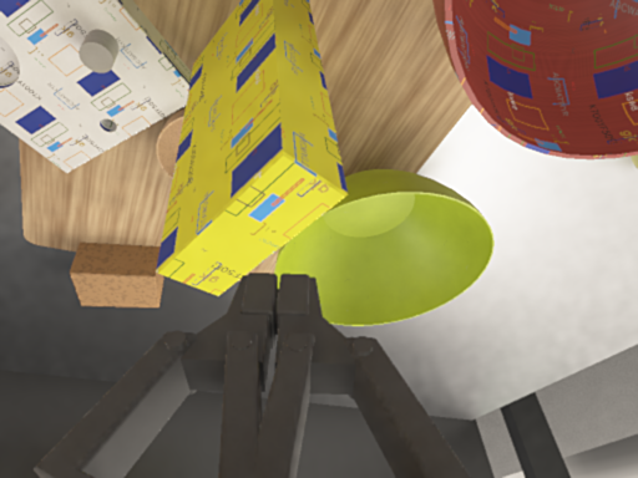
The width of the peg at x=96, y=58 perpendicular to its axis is 0.016 m.
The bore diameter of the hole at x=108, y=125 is 0.010 m.
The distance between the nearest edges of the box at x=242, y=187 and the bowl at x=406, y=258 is 0.065 m.
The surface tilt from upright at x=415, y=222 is 43 degrees.
